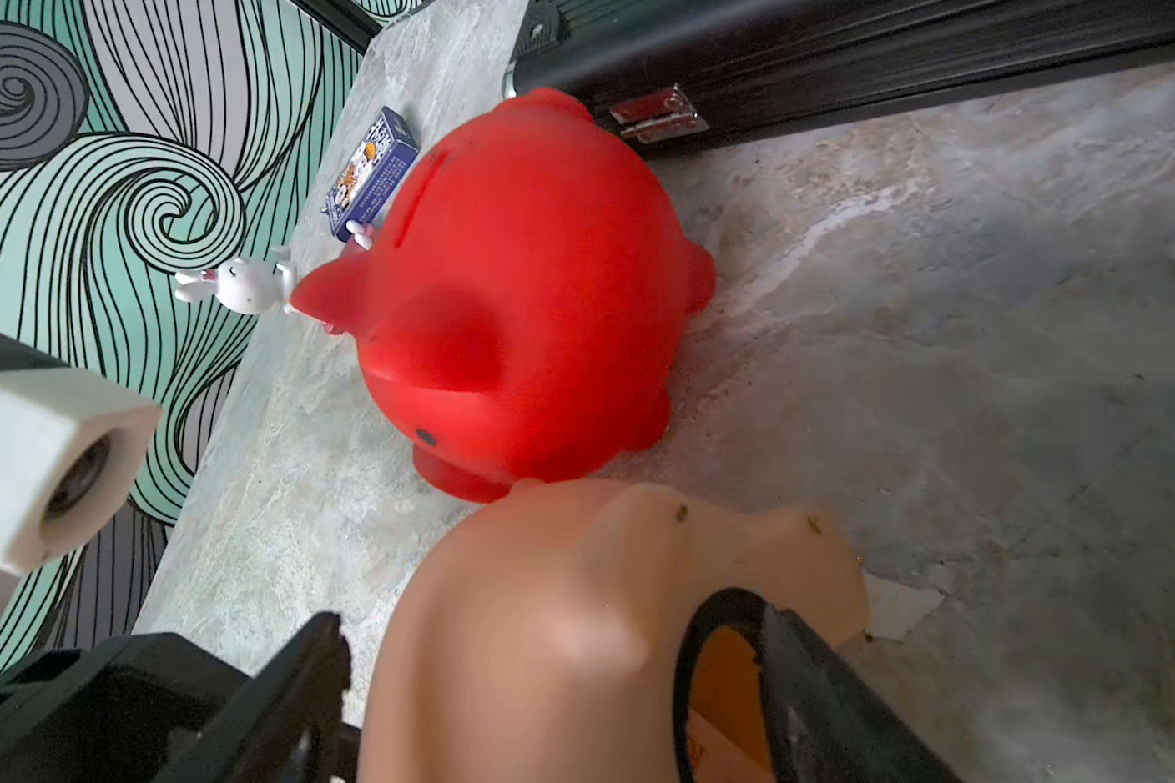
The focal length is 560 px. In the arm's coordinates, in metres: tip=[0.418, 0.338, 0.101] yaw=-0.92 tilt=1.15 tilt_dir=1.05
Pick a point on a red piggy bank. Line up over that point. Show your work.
Red piggy bank: pixel (520, 294)
Going straight down, the gripper lands at: (760, 659)
Offset right in the image ~ -0.017 m
Offset up in the image ~ 0.078 m
Image right, in the arm's axes = (cos(yaw), sin(yaw)) = (cos(-0.92), sin(-0.92)) = (0.606, -0.796)
Image up, in the arm's axes = (-sin(yaw), cos(yaw)) = (0.796, 0.606)
Move = offset right * image right + offset up * image up = -0.017 * (0.606, -0.796) + 0.078 * (0.796, 0.606) = (0.052, 0.061) m
New position = tip + move = (0.418, 0.338) + (0.052, 0.061) = (0.470, 0.399) m
Distance to move = sqrt(0.052**2 + 0.061**2) = 0.080 m
Already lined up (within 0.02 m)? 0.080 >= 0.02, so no
